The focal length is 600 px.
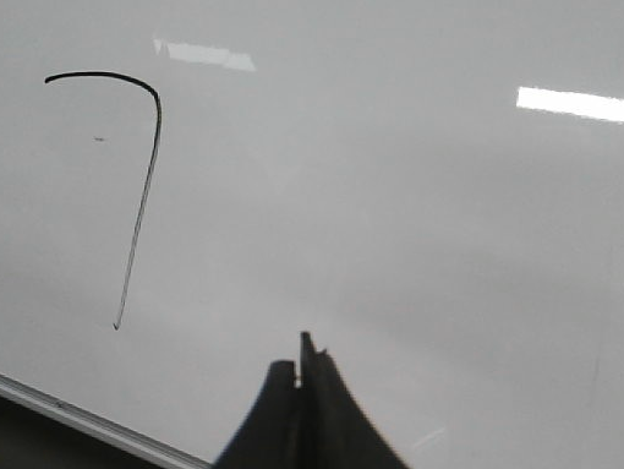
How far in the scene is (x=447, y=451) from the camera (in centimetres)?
35.0

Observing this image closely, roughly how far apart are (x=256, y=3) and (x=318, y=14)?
0.045m

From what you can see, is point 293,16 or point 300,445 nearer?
point 300,445

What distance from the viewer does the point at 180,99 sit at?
411 millimetres

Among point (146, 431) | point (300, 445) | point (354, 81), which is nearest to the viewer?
point (300, 445)

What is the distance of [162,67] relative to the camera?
41.5cm

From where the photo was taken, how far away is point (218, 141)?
0.403 m

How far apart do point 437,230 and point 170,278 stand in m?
0.188

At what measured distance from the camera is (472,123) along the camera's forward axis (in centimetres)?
33.4

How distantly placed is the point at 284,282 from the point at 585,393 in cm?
18.1

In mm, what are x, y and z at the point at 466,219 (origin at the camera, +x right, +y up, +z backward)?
(86, 8, -340)

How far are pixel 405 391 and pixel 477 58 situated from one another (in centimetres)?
19.4

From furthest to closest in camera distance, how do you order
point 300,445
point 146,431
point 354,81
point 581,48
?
point 146,431 → point 354,81 → point 581,48 → point 300,445

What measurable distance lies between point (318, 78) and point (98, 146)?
0.591 feet

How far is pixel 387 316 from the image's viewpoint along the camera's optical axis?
36.3cm

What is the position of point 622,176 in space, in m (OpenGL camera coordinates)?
(0.154, 0.029, -0.308)

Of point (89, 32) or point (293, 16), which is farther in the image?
point (89, 32)

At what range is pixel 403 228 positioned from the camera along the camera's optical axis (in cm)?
35.5

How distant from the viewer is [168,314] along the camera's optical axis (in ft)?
1.385

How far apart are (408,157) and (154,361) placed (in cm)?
22.9

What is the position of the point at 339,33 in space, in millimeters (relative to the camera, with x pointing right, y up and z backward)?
(16, 119, -359)

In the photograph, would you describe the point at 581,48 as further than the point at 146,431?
No

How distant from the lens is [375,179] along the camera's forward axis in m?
0.358
